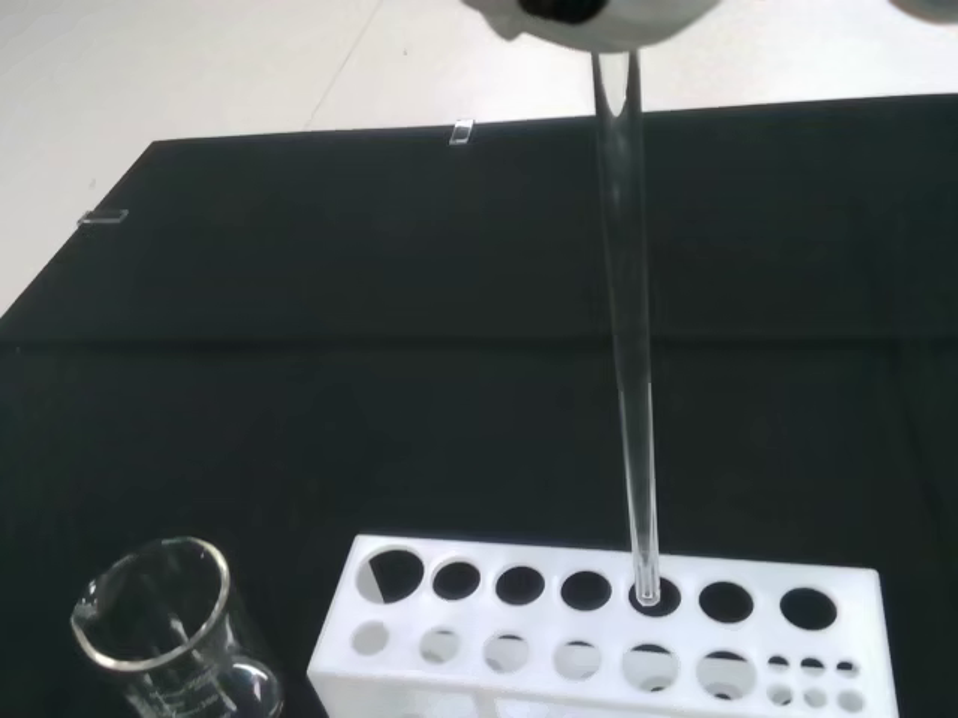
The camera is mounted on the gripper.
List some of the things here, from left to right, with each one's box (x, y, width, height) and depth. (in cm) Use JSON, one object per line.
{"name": "clear glass beaker", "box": [70, 537, 213, 181], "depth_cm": 44.9}
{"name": "white test tube rack", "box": [308, 536, 590, 182], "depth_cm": 39.2}

